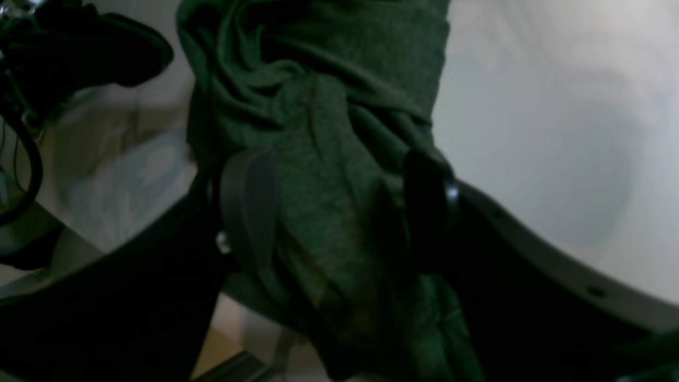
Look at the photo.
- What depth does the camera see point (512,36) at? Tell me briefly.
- It's 15.0 cm away.
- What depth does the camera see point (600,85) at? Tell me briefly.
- It's 13.1 cm away.
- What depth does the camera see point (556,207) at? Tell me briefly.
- It's 13.4 cm away.
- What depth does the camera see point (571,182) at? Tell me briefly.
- It's 13.2 cm away.
